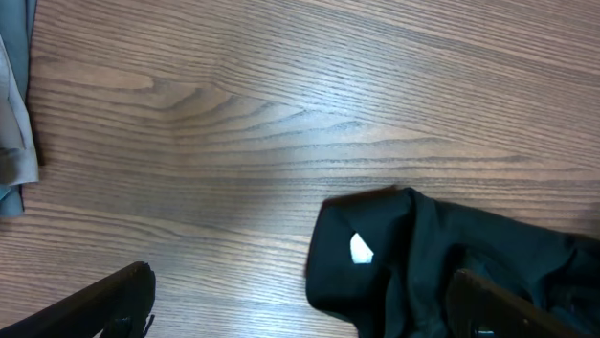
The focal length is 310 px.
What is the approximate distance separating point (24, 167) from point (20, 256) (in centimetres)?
9.3

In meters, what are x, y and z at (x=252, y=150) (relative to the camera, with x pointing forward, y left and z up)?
(0.284, 0.044, 0.016)

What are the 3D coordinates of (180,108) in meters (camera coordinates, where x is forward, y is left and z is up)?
(0.271, 0.104, 0.052)

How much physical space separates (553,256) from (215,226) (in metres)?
0.35

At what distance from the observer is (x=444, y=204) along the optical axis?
316 mm

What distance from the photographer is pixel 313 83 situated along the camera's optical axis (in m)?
0.28

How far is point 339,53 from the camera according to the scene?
280mm

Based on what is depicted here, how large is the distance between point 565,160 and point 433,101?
170 millimetres

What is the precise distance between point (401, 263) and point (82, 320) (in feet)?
0.98

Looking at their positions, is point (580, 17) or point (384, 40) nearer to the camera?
point (384, 40)

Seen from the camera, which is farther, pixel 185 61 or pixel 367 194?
pixel 367 194

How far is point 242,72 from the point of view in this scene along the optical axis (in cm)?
27.2

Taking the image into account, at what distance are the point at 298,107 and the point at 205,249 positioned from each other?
6.24 inches

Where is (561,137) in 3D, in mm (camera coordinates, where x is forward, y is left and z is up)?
(322, -277, 34)

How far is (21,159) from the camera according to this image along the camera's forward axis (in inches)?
9.32

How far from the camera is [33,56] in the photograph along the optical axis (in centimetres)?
25.1

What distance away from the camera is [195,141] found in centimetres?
27.7

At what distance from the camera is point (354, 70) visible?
0.932 feet

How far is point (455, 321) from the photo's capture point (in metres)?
0.09

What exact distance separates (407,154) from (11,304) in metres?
0.39

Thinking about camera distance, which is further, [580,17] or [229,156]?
[580,17]
